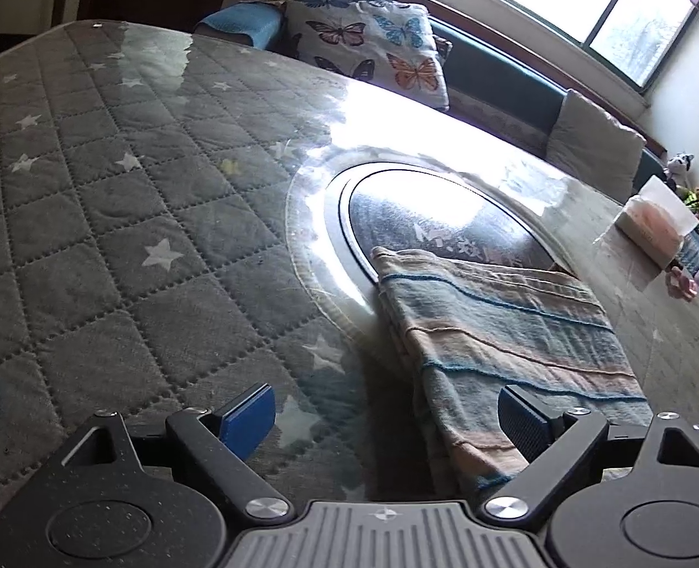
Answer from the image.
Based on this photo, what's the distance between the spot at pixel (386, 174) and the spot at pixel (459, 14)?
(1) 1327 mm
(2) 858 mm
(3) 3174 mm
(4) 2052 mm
(4) 2052 mm
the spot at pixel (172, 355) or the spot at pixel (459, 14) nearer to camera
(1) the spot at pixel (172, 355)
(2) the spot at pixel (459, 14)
(1) the spot at pixel (172, 355)
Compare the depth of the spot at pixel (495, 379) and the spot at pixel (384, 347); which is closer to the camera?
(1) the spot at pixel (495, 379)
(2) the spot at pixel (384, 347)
(1) the spot at pixel (495, 379)
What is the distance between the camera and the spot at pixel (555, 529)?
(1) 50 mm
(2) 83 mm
(1) 50 mm
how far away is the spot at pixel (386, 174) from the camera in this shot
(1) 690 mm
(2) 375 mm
(2) 375 mm
